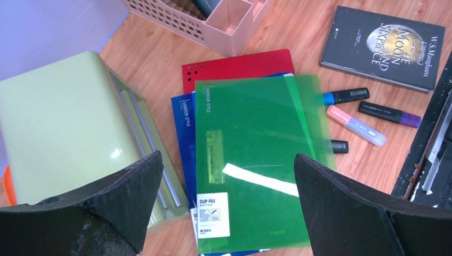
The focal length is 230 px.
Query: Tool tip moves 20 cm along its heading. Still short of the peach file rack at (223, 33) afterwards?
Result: yep
